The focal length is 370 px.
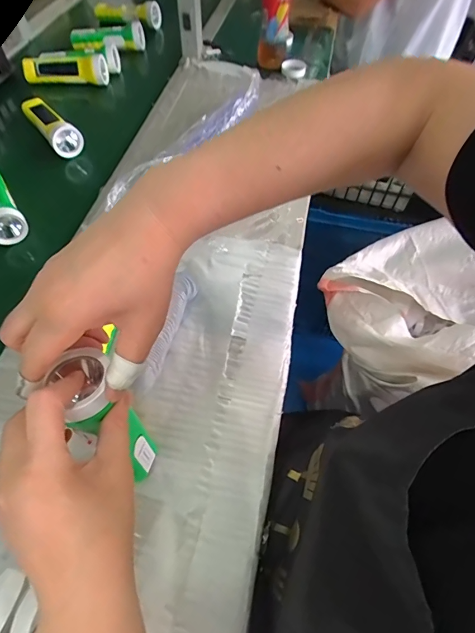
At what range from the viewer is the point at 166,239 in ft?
0.726

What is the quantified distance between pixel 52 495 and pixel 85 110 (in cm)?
83.7

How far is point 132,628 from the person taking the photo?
21.2cm

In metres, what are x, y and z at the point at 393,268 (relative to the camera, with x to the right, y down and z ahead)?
(0.275, -0.084, 0.653)

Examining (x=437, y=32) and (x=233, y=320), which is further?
(x=437, y=32)

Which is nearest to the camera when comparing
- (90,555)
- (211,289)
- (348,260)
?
(90,555)

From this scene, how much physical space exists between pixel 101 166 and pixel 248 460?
604mm

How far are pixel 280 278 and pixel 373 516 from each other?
1.158 feet

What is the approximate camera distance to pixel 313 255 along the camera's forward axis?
102.2 cm

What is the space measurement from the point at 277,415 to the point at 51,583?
0.262m

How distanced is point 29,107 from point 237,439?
718mm

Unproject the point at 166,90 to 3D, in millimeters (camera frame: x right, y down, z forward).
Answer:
(-149, -476, 780)

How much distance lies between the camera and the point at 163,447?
1.289 feet

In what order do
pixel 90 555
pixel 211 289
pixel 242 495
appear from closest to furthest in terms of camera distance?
pixel 90 555
pixel 242 495
pixel 211 289

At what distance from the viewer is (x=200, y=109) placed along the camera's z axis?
72.3cm

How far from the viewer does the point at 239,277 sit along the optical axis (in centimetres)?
51.9

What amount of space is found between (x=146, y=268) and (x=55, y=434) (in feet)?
0.359

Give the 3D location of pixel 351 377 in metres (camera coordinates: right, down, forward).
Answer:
(0.240, 0.129, 0.783)

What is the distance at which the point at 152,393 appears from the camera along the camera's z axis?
42.3 centimetres

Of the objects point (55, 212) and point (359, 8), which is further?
point (359, 8)

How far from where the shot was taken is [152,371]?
1.416 feet

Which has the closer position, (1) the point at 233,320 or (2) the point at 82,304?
(2) the point at 82,304

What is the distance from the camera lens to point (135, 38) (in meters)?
0.867
